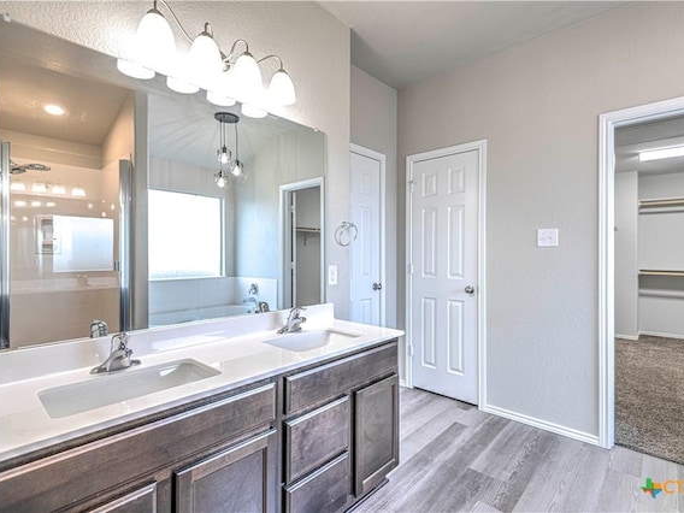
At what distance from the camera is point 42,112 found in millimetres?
1254

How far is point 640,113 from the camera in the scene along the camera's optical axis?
6.63ft

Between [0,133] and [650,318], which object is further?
[650,318]

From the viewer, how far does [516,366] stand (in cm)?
253

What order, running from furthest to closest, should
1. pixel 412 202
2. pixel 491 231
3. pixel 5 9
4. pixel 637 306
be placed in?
pixel 637 306, pixel 412 202, pixel 491 231, pixel 5 9

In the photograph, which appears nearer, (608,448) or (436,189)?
(608,448)

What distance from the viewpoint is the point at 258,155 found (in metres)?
1.89

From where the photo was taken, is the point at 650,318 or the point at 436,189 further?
the point at 650,318

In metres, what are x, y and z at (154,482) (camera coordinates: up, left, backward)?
(-0.61, 0.51, -0.99)

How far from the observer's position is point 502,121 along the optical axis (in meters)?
2.59

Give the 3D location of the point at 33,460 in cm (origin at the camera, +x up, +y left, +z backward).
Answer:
(-45, 68, -81)

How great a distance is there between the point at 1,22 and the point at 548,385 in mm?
3223

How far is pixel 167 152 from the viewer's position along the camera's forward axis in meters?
1.56

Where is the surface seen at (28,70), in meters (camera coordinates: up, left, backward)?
(0.62, 1.04, -1.24)

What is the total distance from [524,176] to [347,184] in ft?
4.22

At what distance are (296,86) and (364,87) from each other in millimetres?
1108

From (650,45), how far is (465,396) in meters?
2.64

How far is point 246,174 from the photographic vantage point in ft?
6.06

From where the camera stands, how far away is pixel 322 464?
1.45m

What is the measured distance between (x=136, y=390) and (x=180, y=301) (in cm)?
40

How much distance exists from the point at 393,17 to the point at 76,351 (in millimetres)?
2410

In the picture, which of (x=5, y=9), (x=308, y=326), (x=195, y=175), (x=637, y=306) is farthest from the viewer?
(x=637, y=306)

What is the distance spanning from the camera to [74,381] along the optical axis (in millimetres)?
1185
